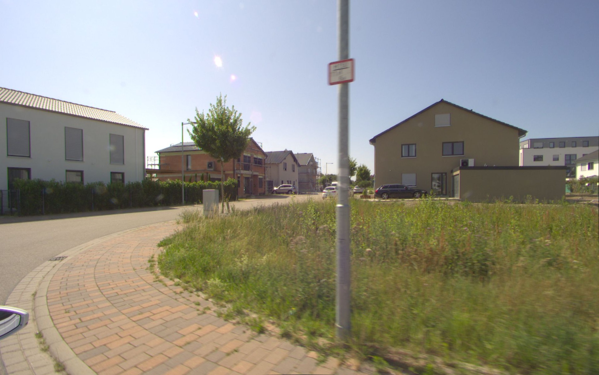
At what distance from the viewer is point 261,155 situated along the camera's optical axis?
46.3 metres

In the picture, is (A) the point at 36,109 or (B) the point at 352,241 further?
(A) the point at 36,109

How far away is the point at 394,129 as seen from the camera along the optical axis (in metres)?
31.6

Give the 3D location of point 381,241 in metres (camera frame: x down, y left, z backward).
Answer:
(0.95, -1.67, -6.29)

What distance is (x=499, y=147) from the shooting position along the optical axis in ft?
93.6

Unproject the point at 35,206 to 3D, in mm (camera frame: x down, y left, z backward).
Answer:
(662, 13934, -16141)

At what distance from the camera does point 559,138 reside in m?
73.2

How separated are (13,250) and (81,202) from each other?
1155 cm

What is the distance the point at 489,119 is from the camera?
28.9 m

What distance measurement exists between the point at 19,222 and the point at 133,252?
10272 mm

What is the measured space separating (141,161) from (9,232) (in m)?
14.4

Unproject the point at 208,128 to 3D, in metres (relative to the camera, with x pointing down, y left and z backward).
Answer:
(-3.26, 4.79, -16.06)

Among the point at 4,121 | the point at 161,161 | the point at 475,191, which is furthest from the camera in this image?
the point at 161,161

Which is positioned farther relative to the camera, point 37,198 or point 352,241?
point 37,198

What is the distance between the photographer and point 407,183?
1234 inches

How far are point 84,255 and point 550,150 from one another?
9370cm

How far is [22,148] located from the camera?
17921mm

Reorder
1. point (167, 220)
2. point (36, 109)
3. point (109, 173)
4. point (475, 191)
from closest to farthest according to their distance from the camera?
point (167, 220)
point (36, 109)
point (109, 173)
point (475, 191)

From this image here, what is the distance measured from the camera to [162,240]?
8562mm

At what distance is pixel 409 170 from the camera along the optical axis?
3122 cm

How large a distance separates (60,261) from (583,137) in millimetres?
98195

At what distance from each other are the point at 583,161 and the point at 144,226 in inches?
2975
